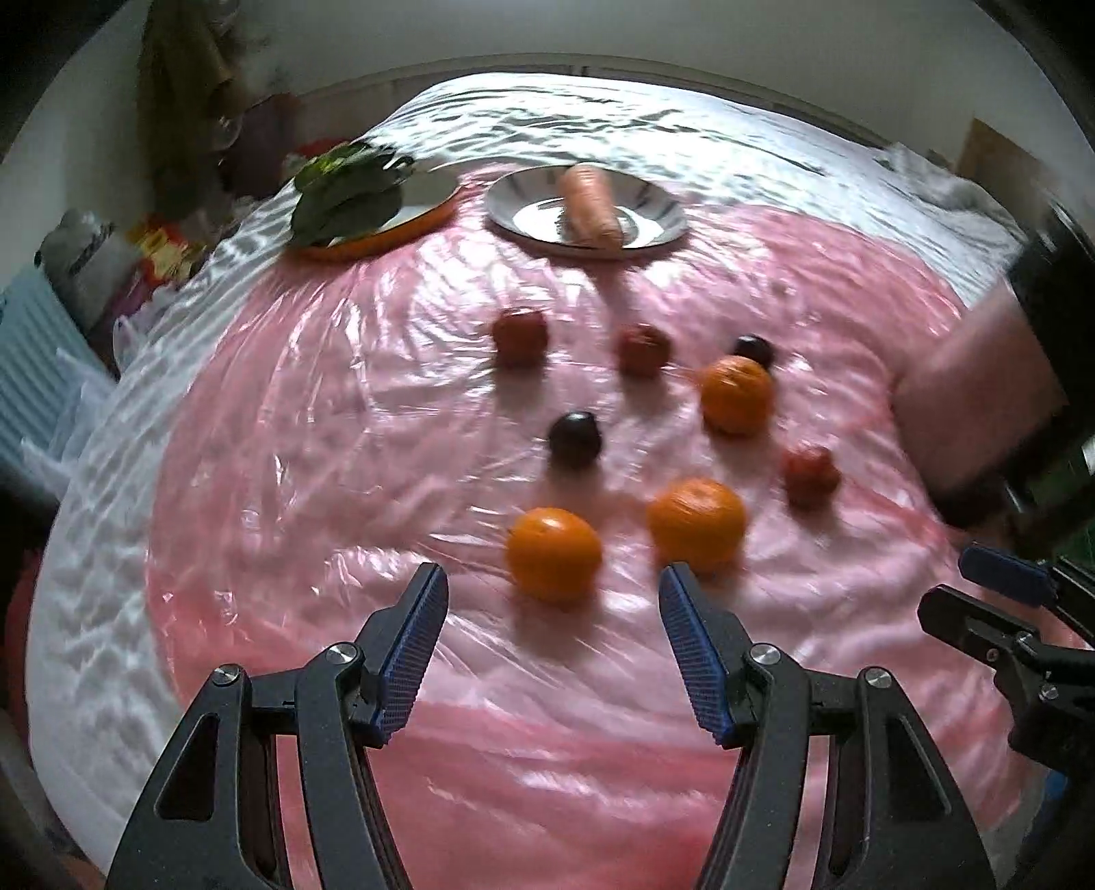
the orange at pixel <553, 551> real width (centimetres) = 3.9
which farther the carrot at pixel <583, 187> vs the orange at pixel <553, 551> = carrot
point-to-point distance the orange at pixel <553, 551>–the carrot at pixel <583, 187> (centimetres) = 31.6
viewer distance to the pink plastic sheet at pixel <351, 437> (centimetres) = 20.4
